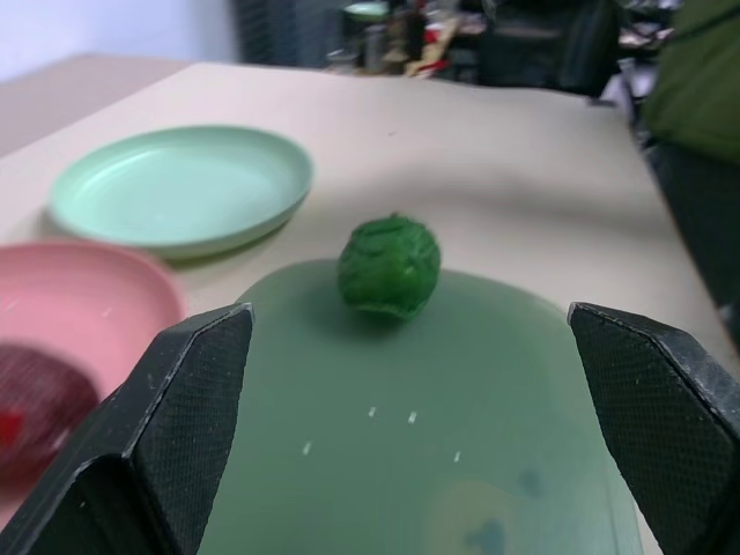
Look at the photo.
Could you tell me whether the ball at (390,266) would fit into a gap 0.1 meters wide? yes
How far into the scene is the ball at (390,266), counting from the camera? I'd estimate 0.230 meters.
